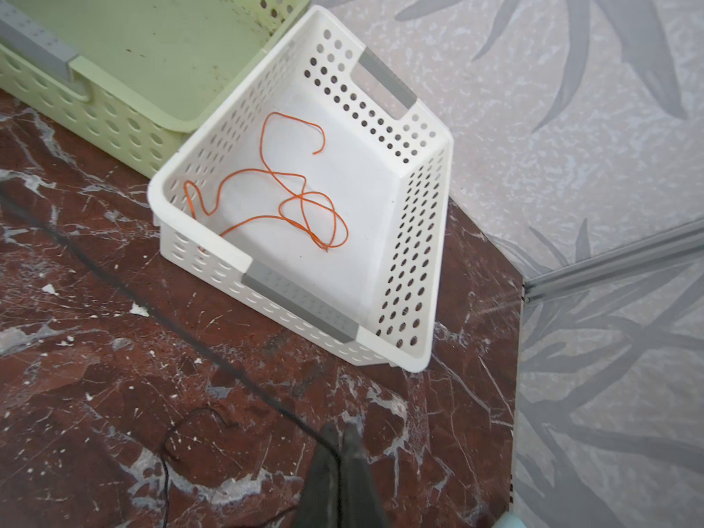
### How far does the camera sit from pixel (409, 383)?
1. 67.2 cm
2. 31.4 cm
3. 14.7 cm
2

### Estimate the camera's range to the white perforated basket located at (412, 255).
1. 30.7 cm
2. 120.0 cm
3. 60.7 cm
1

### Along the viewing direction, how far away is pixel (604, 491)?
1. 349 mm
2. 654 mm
1

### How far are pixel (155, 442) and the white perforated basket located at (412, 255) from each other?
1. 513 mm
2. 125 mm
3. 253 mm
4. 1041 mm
3

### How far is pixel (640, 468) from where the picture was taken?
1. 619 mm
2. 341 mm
2

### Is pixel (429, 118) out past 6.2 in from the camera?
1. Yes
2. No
1

